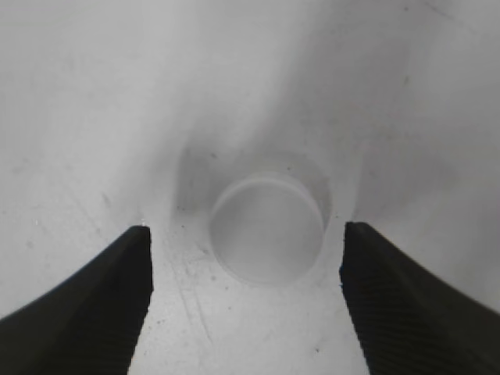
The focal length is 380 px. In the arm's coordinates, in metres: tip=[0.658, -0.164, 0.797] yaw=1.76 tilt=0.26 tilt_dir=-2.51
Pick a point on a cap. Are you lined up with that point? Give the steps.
Cap: at (268, 230)
Going straight down, the gripper lands at: (252, 235)
Error right in the image: about 0.006 m
Error up in the image: about 0.003 m
Image right, in the arm's axes = (cos(yaw), sin(yaw)) = (cos(1.76), sin(1.76)) = (-0.188, 0.982)
Image up, in the arm's axes = (-sin(yaw), cos(yaw)) = (-0.982, -0.188)
Move = error right * image right + error up * image up = 0.006 * (-0.188, 0.982) + 0.003 * (-0.982, -0.188) = (-0.004, 0.005) m
New position = tip + move = (0.658, -0.164) + (-0.004, 0.005) = (0.654, -0.159) m
Distance to move = sqrt((-0.004)^2 + 0.005^2) = 0.006 m
Lined up (within 0.02 m)? 0.006 < 0.02, so yes
